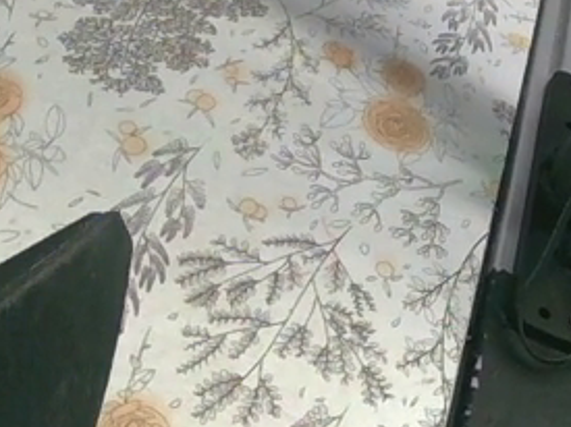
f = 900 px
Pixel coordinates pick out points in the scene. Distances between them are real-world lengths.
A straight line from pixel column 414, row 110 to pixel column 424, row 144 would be 0.024 m long.
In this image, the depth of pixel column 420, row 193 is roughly 0.454 m.
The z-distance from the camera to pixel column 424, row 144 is 0.478 m.
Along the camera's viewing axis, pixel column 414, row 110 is 0.491 m out.
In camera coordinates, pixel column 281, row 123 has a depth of 0.458 m.
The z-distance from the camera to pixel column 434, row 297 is 0.417 m.
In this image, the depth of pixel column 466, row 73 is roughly 0.525 m.
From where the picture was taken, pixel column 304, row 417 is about 0.364 m away.
